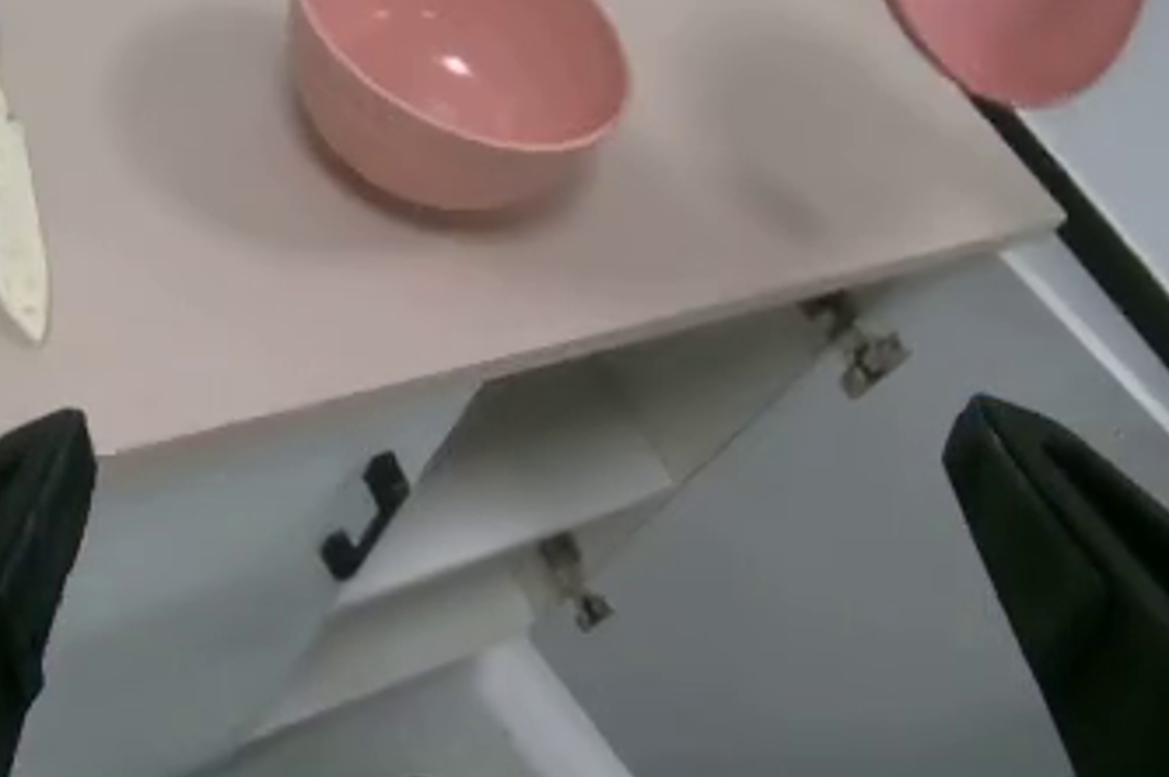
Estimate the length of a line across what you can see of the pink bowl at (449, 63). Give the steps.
True span ≈ 14.3 cm
Opposite edges: (290, 20), (621, 110)
Apparent span = √((621 - 290)² + (110 - 20)²) = 343 px
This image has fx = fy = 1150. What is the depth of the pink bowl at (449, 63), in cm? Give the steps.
Depth = focal length × true span / apparent span = 1150 × 14.3 / 343 = 47.9 cm
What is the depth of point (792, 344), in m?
0.84
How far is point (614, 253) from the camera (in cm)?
53.8
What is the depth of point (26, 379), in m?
0.39
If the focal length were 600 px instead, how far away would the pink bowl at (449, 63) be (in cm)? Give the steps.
Depth = focal length × true span / apparent span = 600 × 14.3 / 343 = 25.0 cm
